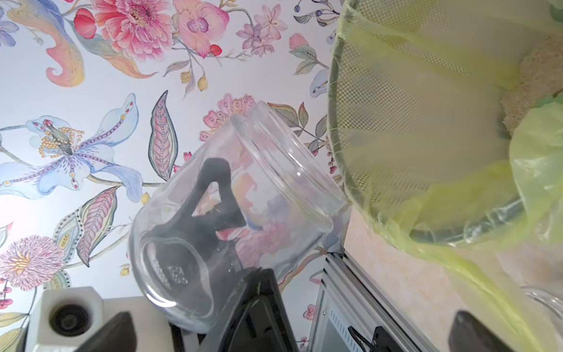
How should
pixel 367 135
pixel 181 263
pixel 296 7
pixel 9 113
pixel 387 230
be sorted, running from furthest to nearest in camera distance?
pixel 296 7 > pixel 9 113 > pixel 367 135 > pixel 387 230 > pixel 181 263

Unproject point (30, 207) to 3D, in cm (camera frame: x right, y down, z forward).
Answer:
(-42.7, 4.9, 56.2)

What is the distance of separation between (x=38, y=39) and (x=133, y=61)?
0.428ft

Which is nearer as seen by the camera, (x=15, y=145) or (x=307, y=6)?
(x=15, y=145)

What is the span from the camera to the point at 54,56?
0.50m

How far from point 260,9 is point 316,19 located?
0.12m

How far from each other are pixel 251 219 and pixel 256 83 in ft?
1.69

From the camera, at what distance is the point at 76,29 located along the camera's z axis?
0.50 meters

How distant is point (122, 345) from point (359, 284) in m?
0.68

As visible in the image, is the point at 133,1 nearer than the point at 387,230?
No

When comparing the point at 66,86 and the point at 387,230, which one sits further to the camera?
the point at 66,86

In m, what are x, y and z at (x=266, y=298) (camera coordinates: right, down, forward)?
(-0.007, 0.055, 0.160)

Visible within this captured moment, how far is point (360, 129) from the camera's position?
1.073ft

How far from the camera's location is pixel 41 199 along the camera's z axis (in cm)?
56.4

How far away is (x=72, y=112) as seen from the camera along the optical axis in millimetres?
537

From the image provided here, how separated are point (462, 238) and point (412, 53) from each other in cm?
20.5

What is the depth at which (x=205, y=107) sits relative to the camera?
1.999ft

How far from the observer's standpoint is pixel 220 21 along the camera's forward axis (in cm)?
56.7

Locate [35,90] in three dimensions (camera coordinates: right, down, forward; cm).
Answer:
(-38.7, -12.7, 50.9)

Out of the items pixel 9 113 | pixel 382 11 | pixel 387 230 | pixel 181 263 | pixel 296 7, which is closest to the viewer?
pixel 181 263

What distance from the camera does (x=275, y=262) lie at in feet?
0.51

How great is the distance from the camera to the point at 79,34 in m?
0.50

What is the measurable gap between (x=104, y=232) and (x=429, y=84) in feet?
1.97
